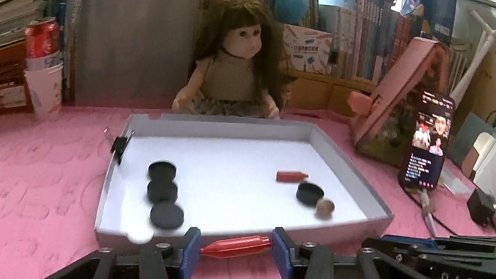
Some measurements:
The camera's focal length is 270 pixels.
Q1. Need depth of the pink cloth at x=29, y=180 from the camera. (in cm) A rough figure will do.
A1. Around 25 centimetres

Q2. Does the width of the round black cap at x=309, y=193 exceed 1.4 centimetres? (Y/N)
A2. Y

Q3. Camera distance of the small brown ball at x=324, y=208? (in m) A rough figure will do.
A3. Around 0.29 metres

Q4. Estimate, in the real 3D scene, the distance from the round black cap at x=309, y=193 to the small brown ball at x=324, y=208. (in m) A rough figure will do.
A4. Around 0.03 metres

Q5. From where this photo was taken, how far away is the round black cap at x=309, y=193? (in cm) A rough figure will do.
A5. Around 31 centimetres

